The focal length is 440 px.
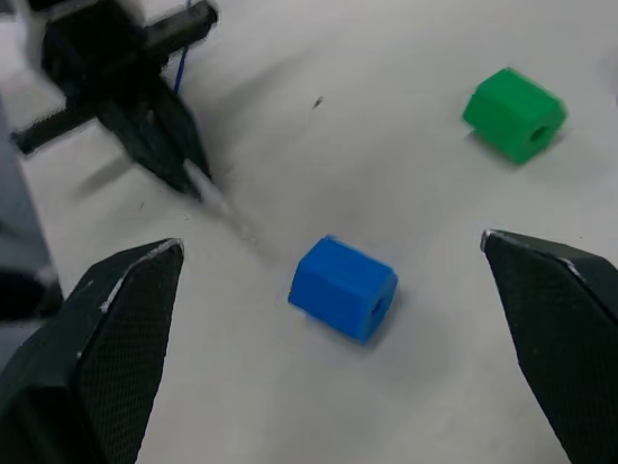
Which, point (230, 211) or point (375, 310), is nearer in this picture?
point (375, 310)

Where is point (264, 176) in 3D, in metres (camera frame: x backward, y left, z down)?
(-0.225, 0.023, -0.028)

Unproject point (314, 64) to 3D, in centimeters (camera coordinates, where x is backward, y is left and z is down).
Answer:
(-26.7, -0.3, -10.3)

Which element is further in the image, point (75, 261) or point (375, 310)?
point (75, 261)

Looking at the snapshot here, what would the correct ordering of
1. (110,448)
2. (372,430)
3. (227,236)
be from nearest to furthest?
(110,448) < (372,430) < (227,236)

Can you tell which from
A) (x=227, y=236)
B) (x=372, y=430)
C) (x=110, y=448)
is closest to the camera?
(x=110, y=448)

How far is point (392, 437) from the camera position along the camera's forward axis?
5.88 inches

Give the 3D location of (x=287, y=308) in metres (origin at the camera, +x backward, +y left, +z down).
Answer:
(-0.183, 0.009, 0.031)

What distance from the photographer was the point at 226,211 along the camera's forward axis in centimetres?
20.1

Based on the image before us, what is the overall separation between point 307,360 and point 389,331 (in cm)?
3.3

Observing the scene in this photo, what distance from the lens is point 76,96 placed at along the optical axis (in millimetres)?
196

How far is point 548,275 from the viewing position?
3.11 inches

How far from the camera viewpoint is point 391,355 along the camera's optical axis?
164 millimetres

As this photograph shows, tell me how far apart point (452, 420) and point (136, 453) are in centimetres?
10.8

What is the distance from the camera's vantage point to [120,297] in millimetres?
68

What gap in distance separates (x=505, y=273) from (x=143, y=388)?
76 mm

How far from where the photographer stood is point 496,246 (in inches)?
3.91

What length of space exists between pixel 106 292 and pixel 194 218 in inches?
6.14

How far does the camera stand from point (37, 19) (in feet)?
0.610

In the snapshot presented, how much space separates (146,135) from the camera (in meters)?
0.201

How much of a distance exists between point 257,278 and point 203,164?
0.193 ft

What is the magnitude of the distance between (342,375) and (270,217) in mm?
81

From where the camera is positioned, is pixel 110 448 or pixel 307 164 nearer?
pixel 110 448
